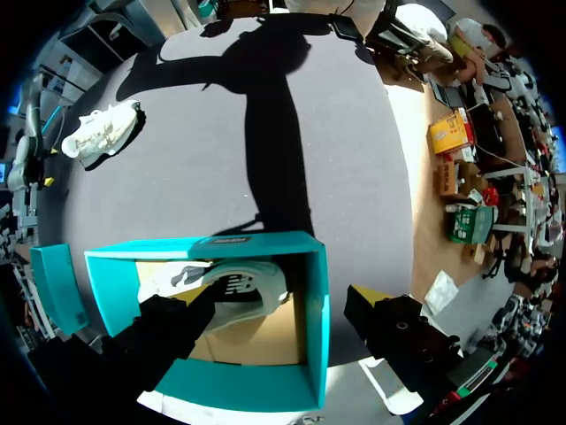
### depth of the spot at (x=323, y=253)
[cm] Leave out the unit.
17.6

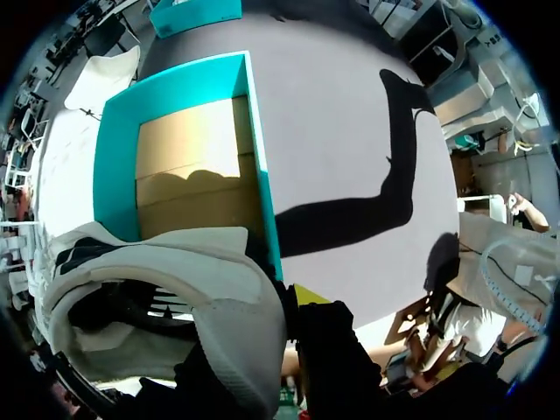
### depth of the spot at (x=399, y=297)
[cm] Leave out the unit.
39.0

